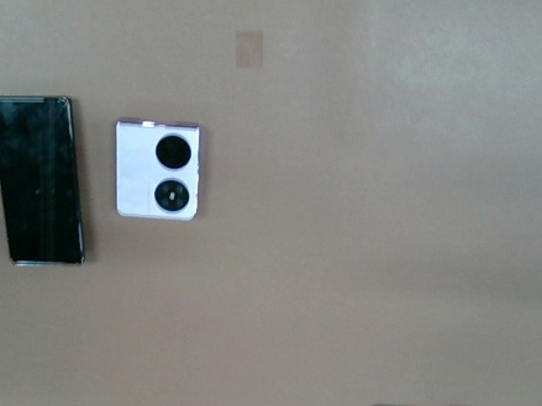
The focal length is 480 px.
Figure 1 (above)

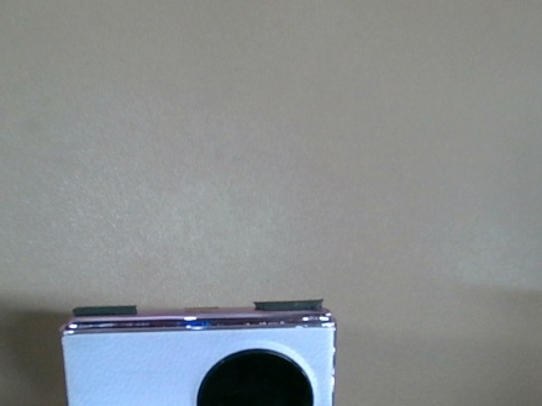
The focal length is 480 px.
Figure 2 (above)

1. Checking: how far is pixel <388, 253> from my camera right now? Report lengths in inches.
9.3in
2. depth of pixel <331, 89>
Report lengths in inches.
9.2in
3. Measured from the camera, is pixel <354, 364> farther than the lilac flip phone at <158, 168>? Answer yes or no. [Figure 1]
yes
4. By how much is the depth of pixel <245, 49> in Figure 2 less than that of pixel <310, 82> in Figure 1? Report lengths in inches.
8.7in
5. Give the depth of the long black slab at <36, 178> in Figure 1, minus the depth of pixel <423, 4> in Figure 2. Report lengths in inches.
6.6in
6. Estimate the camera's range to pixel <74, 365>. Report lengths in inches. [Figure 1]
19.2in
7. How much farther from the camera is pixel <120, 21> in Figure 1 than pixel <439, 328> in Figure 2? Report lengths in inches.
6.8in
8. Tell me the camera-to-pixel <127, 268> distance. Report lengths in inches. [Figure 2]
7.3in
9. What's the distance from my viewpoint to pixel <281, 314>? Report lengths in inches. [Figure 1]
19.3in
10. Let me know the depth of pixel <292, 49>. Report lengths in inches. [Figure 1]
17.0in
